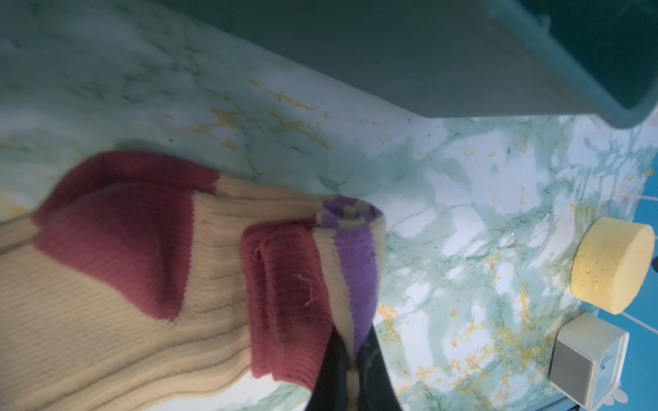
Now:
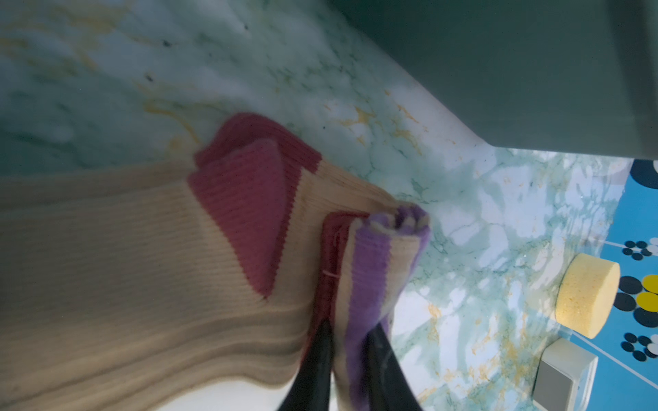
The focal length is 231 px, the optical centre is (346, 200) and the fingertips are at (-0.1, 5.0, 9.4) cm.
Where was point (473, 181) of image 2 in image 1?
[414, 162]
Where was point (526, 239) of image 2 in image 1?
[513, 215]
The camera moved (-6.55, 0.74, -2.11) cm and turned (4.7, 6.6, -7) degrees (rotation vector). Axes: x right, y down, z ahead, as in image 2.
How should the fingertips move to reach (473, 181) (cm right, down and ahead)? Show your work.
Match in image 1: (414, 162)
Lens distortion: small
Without the rotation = (414, 162) rotated by (-4.7, -6.6, 7) degrees = (388, 189)
Parallax in x = 388 - 473 = -85 px
Pixels from centre = 388 - 346 = 42 px
Depth = (focal length × move right - pixels from centre × move ahead) / parallax = (231 × (-6.55) - 42 × (-2.11)) / (-85) = (-1513.05 - (-88.62)) / (-85) = -1424.43 / (-85) = 16.8 cm
Right of the camera = (x - centre x) × depth / focal length = (473 - 346) × 16.8 / 231 = 9.2 cm
Down from the camera = (y - centre y) × depth / focal length = (181 - 200) × 16.8 / 231 = -1.4 cm
From the fingertips = (right, down, depth) - fingertips = (9.2, -1.4, 16.8) - (-0.1, 5.0, 9.4) = (9.3, -6.4, 7.4) cm
Between the fingers? no
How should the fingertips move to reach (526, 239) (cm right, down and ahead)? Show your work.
Match in image 1: (513, 215)
Lens distortion: small
Without the rotation = (513, 215) rotated by (-4.7, -6.6, 7) degrees = (473, 250)
Parallax in x = 473 - 526 = -53 px
Pixels from centre = 473 - 346 = 127 px
Depth = (focal length × move right - pixels from centre × move ahead) / parallax = (231 × (-6.55) - 127 × (-2.11)) / (-53) = (-1513.05 - (-267.97)) / (-53) = -1245.08 / (-53) = 23.5 cm
Right of the camera ≈ 18.4 cm
Down from the camera ≈ 3.8 cm
From the fingertips = (right, down, depth) - fingertips = (18.4, 3.8, 23.5) - (-0.1, 5.0, 9.4) = (18.5, -1.2, 14.1) cm
Between the fingers? no
